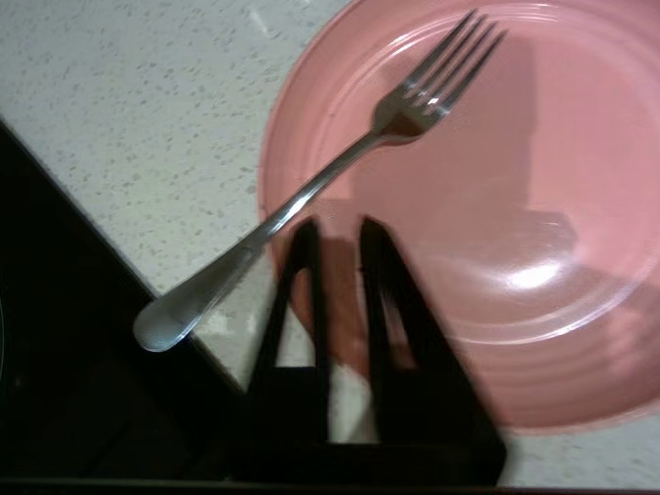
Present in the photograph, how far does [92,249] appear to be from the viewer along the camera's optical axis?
0.221m

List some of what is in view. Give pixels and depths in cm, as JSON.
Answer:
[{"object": "pink plate", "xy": [542, 207], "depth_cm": 18.6}]

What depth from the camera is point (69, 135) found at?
23.1cm

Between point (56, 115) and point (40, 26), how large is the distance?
0.057 m

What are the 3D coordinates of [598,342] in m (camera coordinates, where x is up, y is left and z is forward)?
(-0.036, -0.102, 0.178)

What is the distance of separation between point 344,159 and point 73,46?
16.9 centimetres

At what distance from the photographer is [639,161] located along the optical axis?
0.591 ft

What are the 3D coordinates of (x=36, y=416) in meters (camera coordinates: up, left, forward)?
(-0.087, 0.152, 0.217)

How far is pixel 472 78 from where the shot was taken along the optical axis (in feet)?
0.628

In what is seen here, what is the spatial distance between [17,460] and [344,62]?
25.6cm

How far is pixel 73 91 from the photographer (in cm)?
23.3

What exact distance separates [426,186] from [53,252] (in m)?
0.192

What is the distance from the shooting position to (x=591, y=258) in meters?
0.182

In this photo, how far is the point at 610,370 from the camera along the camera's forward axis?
0.176 meters

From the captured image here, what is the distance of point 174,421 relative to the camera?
7.93 inches
